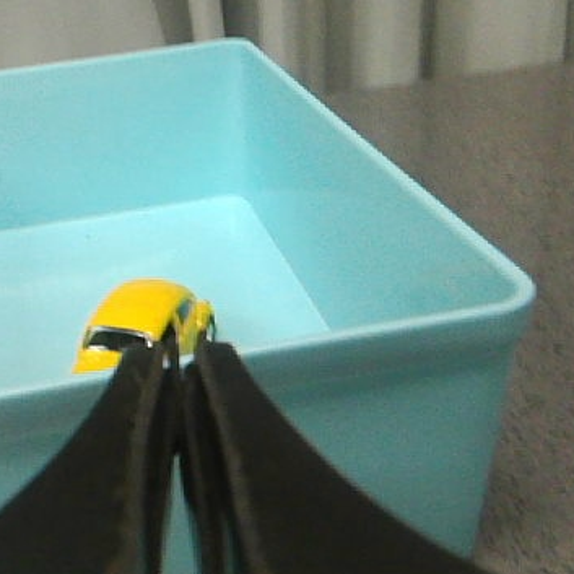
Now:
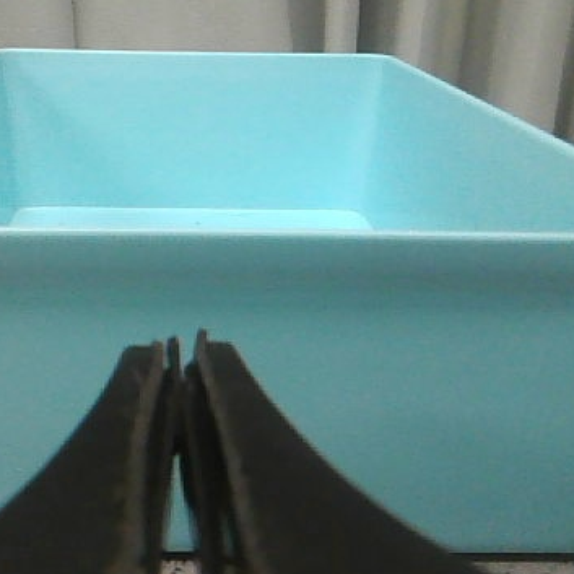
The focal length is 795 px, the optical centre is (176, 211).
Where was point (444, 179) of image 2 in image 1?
[310, 181]
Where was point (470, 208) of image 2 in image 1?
[335, 217]
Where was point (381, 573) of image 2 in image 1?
on the gripper
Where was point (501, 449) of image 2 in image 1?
hidden
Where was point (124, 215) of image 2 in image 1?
[11, 235]
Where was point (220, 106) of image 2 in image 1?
[89, 113]
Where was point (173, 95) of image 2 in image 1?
[39, 109]
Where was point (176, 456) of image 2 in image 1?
on the gripper
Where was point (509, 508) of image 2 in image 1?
hidden
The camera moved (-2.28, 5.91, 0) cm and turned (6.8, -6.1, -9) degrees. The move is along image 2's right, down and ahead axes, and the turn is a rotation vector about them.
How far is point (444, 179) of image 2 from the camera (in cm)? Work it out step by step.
In image 1: (310, 181)
Lens distortion: small
Corrected for the turn = (310, 181) rotated by (-6.8, 6.1, 9) degrees = (395, 304)
Disparity in y = 304 − 179 = 125 px
Pixels from centre = 304 − 211 = 93 px
Depth = (focal length × move down − pixels from centre × move ahead) ÷ disparity = (795 × 5.91 − 93 × 0) ÷ 125 = (4698.45 − 0) ÷ 125 = 4698.45 ÷ 125 = 37.6 cm
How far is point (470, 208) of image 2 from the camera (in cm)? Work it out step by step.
In image 1: (335, 217)
Lens distortion: small
Corrected for the turn = (335, 217) rotated by (-6.8, 6.1, 9) degrees = (416, 346)
Disparity in y = 346 − 208 = 138 px
Pixels from centre = 346 − 211 = 135 px
Depth = (focal length × move down − pixels from centre × move ahead) ÷ disparity = (795 × 5.91 − 135 × 0) ÷ 138 = (4698.45 − 0) ÷ 138 = 4698.45 ÷ 138 = 34.0 cm
